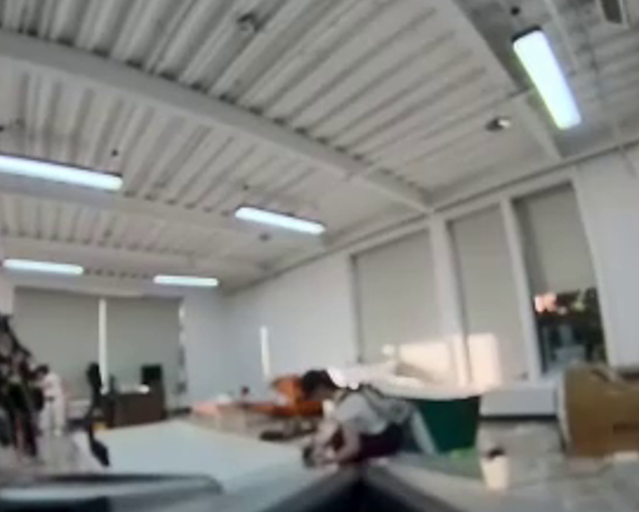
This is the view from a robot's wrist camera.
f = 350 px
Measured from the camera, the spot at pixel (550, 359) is 3.320 m away.
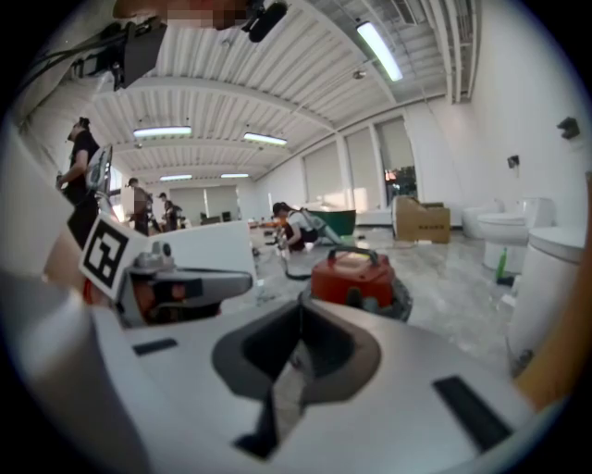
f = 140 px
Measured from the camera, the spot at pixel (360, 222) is 3.552 m away.
